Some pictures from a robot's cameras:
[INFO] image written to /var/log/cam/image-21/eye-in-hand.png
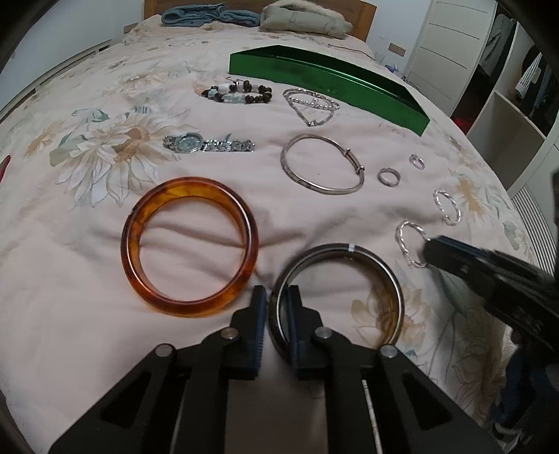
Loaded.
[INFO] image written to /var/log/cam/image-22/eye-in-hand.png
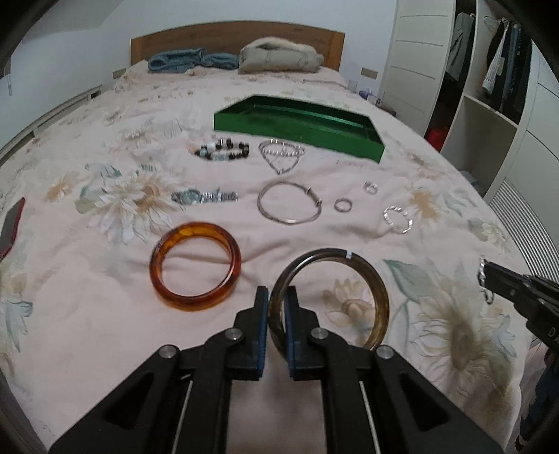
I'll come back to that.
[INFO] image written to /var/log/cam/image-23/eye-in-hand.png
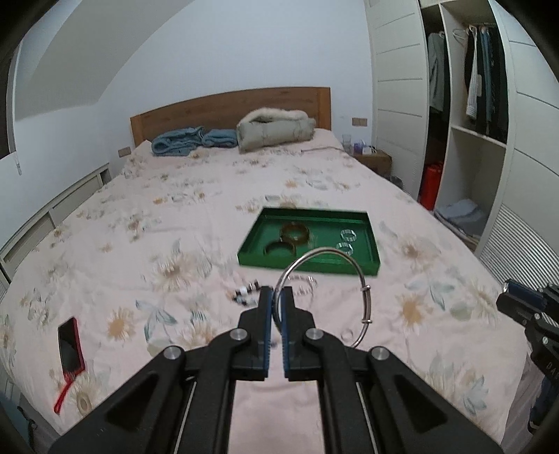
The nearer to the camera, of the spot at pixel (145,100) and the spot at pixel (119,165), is the spot at pixel (145,100).
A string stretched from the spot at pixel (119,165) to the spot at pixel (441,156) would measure 304.7 cm.
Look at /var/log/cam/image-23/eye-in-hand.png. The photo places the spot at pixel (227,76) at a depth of 145.0 cm.
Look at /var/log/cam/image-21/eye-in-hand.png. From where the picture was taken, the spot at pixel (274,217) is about 12.1 cm away.
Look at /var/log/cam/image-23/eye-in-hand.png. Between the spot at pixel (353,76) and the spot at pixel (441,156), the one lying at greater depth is the spot at pixel (353,76).
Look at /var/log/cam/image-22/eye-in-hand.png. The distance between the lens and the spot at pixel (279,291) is 10.9 cm.
